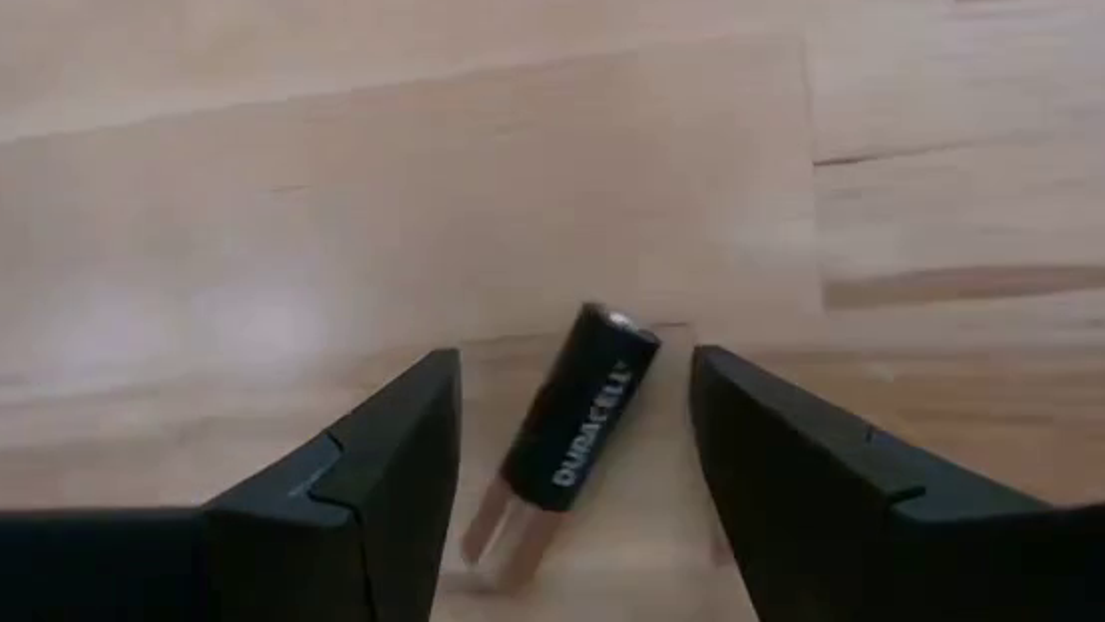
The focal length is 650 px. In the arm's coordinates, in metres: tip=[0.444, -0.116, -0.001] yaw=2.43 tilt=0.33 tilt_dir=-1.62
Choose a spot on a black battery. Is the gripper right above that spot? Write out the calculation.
Black battery: pixel (585, 417)
Where the gripper would land: (585, 374)
Offset right in the image ~ 0.000 m
Offset up in the image ~ -0.008 m
Image right, in the arm's axes = (cos(yaw), sin(yaw)) = (cos(2.43), sin(2.43)) = (-0.757, 0.653)
Image up, in the arm's axes = (-sin(yaw), cos(yaw)) = (-0.653, -0.757)
Move = offset right * image right + offset up * image up = 0.000 * (-0.757, 0.653) + (-0.008) * (-0.653, -0.757) = (0.005, 0.006) m
New position = tip + move = (0.444, -0.116) + (0.005, 0.006) = (0.449, -0.110) m
Length of the move = sqrt(0.005**2 + 0.006**2) = 0.008 m
Lined up (within 0.02 m)? 0.008 < 0.02, so yes
